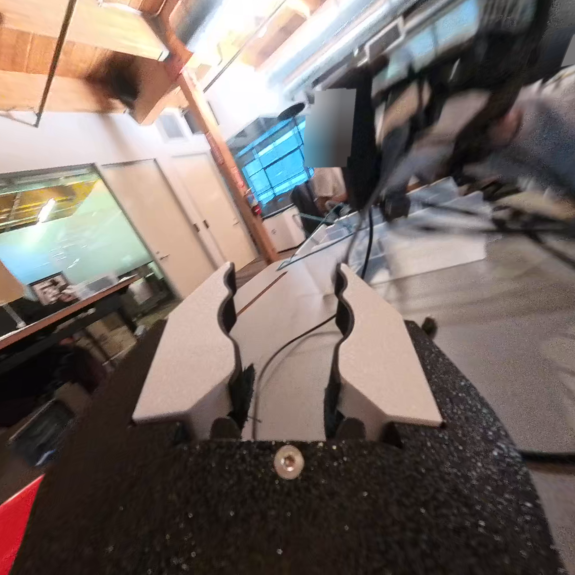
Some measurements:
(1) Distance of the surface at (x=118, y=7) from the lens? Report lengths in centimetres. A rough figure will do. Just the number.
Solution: 270
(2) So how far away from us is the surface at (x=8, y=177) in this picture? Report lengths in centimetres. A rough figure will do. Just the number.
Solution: 281
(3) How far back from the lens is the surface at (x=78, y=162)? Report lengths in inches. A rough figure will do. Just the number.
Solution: 131
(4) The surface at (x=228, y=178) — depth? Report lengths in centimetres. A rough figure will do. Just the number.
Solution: 375
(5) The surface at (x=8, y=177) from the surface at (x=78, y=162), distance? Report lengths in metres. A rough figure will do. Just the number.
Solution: 0.76
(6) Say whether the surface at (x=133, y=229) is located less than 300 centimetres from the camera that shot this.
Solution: No
